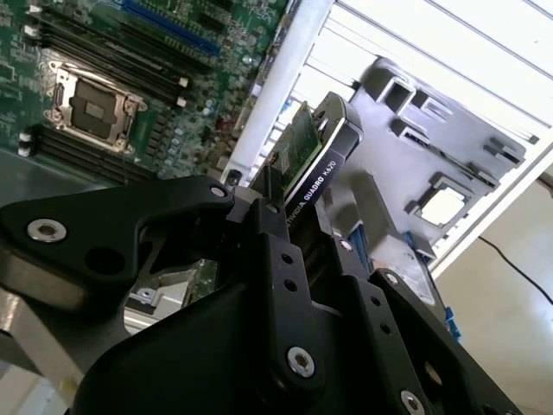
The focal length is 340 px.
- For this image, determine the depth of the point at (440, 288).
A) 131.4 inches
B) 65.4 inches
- B
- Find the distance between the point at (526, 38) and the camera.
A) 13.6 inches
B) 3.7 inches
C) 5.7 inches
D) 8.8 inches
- A
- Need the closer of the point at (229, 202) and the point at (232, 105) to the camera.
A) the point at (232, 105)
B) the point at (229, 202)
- B
